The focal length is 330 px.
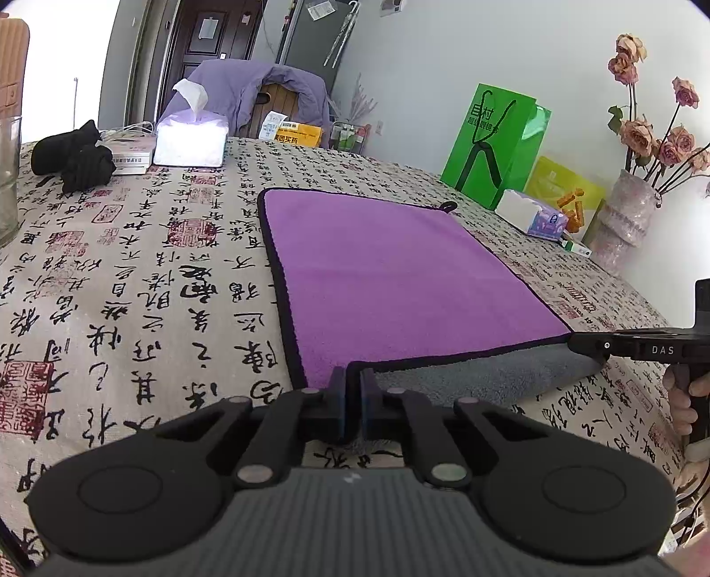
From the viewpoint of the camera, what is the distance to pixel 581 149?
0.720 metres

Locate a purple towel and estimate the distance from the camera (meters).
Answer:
(390,275), 0.277 meters

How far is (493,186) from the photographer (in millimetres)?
624

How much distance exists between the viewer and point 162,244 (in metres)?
0.228

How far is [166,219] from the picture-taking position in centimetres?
26.0

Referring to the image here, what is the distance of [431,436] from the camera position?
7.2 cm

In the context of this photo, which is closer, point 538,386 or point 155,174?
point 538,386

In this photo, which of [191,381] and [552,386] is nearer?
[191,381]

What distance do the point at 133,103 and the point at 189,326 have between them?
13.554ft

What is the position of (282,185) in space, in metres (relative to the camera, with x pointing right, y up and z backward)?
(-0.092, 0.142, -0.406)

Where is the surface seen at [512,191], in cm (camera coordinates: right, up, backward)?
(31.8, 20.9, -58.8)

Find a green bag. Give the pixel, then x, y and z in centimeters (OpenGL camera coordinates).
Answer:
[492,147], at (29.5, 31.5, -61.1)

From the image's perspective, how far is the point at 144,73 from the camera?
2.567 meters

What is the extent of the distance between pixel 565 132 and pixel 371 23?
2068mm

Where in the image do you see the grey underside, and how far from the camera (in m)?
(479, 377), 0.184 m

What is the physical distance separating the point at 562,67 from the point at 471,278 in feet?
3.228

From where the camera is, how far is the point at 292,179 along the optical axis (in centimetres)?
43.5

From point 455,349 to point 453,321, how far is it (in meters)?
0.035

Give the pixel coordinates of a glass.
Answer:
[6,177]

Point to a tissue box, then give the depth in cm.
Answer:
(190, 140), 36.1 cm

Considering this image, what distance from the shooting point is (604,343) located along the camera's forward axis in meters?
0.225

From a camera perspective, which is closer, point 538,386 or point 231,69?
point 538,386
